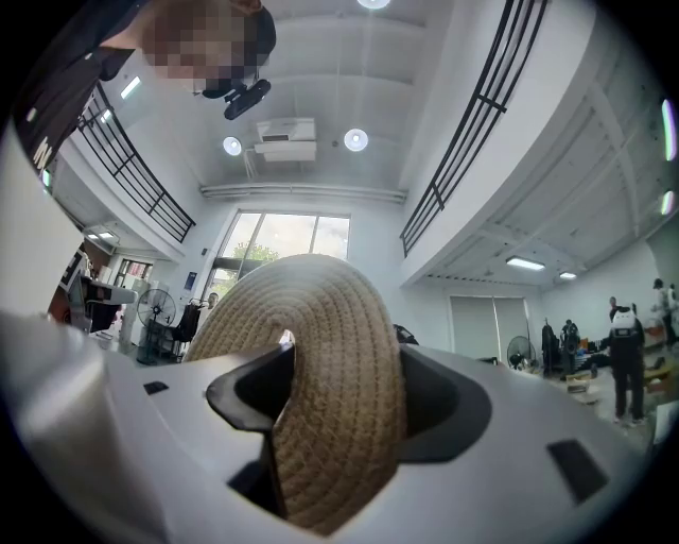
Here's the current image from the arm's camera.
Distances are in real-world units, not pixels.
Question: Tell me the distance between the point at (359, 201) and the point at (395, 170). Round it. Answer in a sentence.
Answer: Going straight from the point at (359, 201) to the point at (395, 170) covers 1.5m.

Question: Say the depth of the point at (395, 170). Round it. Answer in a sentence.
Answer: The point at (395, 170) lies at roughly 4.1m from the camera.

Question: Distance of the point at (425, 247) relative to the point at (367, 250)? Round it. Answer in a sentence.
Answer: The 3D distance between the point at (367, 250) and the point at (425, 247) comes to 1.5m.

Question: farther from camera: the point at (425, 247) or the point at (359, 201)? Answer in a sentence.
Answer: Of the point at (425, 247) and the point at (359, 201), the one sitting further away is the point at (359, 201).

